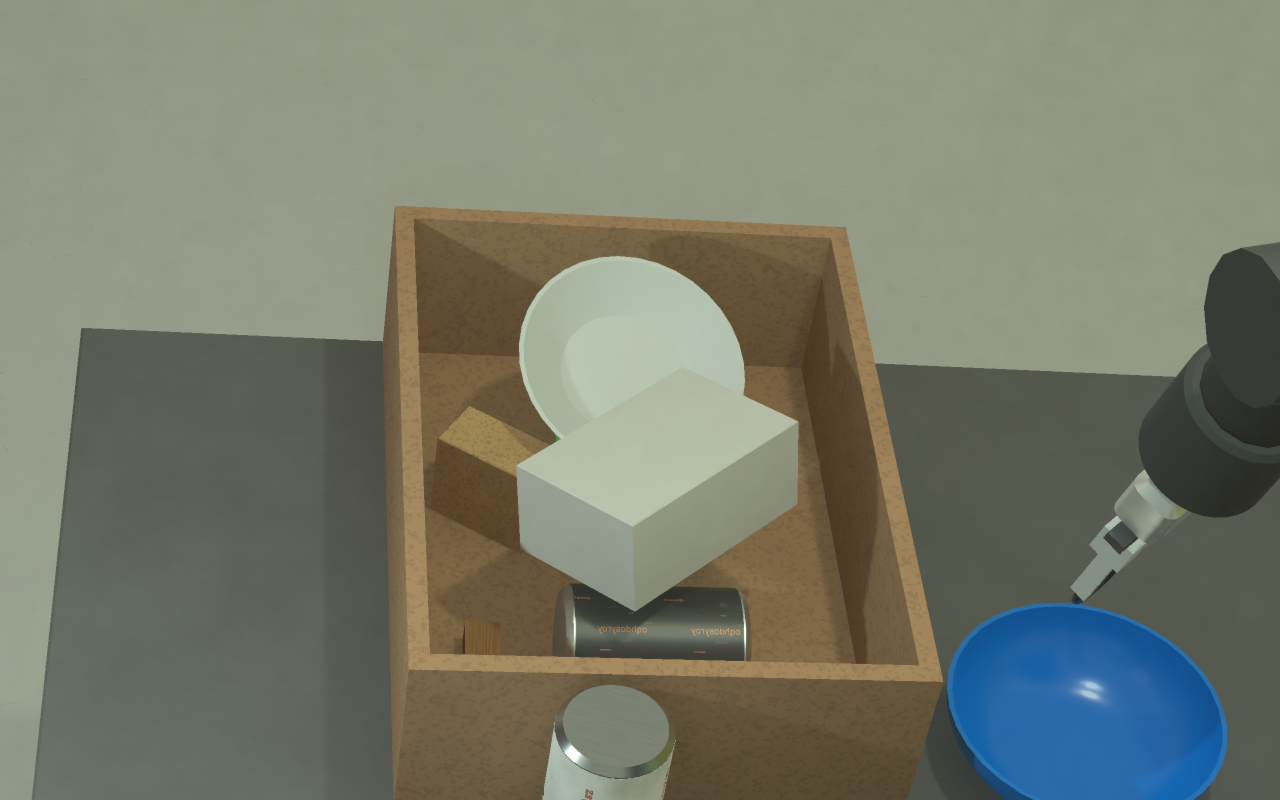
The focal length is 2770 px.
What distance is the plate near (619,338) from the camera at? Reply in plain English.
Roughly 1.77m.

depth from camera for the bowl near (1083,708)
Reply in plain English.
1.71m, roughly.

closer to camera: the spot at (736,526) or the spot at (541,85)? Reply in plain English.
The spot at (736,526) is closer.

